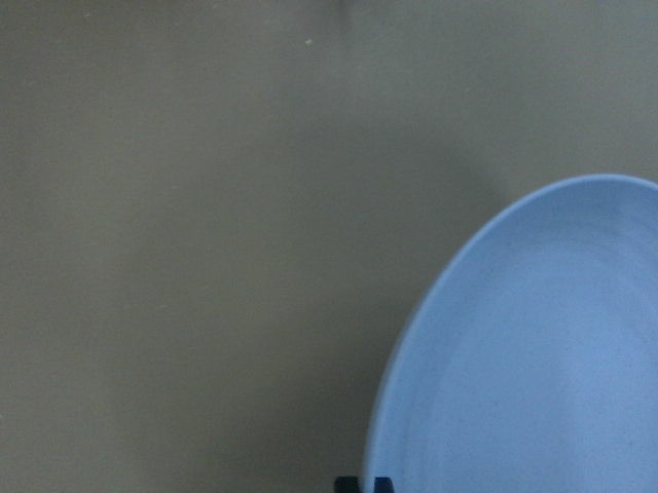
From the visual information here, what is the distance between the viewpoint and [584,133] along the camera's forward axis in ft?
0.969

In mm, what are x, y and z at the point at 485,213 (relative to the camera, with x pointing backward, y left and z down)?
(-270, -88, -20)

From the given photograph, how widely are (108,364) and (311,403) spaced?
0.093m

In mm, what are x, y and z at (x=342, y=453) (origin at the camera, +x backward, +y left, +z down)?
(-236, -7, 101)

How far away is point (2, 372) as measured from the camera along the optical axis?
18.9 cm

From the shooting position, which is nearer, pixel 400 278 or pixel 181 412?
pixel 181 412

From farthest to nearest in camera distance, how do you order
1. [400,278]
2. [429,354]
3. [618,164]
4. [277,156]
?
1. [618,164]
2. [400,278]
3. [277,156]
4. [429,354]

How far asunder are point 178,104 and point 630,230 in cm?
20.7

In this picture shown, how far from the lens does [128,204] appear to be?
8.11 inches

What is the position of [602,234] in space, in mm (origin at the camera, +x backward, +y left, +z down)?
(-207, -119, -6)

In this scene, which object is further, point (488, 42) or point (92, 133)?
point (488, 42)

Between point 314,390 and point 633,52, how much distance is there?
295 mm

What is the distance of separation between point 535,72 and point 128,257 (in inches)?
9.71

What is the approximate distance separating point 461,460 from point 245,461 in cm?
9.7

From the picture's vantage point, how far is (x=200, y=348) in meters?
0.215

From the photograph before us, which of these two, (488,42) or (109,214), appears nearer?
(109,214)

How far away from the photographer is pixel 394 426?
0.576 ft

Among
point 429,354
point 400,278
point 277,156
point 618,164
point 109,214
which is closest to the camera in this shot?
point 429,354

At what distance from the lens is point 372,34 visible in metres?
0.246

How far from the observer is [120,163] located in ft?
0.673

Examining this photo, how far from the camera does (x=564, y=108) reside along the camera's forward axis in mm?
290

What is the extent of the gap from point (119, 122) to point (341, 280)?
124 mm

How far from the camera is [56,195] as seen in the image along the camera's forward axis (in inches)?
7.74
